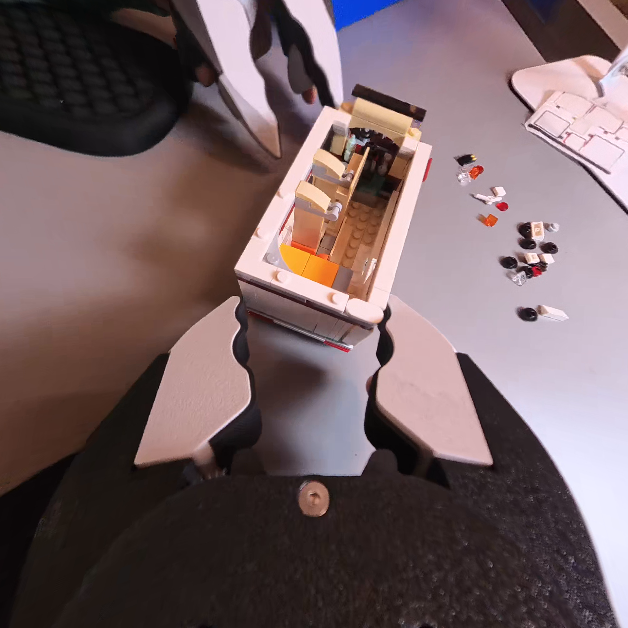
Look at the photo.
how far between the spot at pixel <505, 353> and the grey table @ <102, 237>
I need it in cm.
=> About 28.7 centimeters apart.
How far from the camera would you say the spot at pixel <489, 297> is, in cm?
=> Estimated at 19.8 centimeters.
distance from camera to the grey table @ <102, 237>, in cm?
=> It's about 17.7 centimeters away.
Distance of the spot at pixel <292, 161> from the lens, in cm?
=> Roughly 22.1 centimeters from the viewpoint.
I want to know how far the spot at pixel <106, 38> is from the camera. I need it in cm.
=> It's 21.5 centimeters away.
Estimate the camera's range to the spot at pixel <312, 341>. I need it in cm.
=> 17.1 centimeters.
